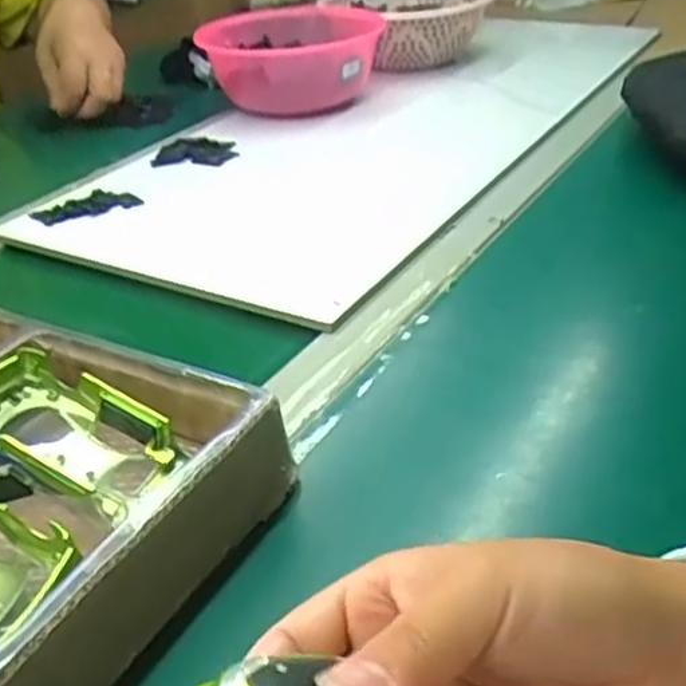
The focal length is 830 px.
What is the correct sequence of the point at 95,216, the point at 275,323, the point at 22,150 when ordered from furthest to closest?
the point at 22,150 > the point at 95,216 > the point at 275,323

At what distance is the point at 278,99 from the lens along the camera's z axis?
845mm

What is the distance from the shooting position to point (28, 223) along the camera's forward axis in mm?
655

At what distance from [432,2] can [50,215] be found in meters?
0.599

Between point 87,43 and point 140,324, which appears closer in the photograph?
point 140,324

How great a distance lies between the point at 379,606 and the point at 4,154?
941 mm

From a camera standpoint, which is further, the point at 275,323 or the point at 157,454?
the point at 275,323

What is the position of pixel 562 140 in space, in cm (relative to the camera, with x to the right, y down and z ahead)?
(23.1, -21.4, 86.9)

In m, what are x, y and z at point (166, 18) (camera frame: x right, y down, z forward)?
(-0.274, -0.506, 1.287)

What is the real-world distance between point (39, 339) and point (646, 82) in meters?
0.542

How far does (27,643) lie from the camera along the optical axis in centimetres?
27.1

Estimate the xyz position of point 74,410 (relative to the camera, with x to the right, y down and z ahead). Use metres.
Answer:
(-0.134, 0.034, 0.413)

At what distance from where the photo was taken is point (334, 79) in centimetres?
80.1

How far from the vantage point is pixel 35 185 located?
3.354 feet

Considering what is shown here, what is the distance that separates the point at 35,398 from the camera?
0.417m

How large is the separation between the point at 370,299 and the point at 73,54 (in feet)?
1.565

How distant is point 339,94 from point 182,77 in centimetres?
22.8

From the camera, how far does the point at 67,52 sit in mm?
816

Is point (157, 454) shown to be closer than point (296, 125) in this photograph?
Yes

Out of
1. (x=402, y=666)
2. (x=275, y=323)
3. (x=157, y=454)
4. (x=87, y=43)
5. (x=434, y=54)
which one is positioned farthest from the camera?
(x=434, y=54)

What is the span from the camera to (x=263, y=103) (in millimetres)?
859

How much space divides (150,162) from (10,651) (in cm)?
55.4

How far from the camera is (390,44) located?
2.928ft
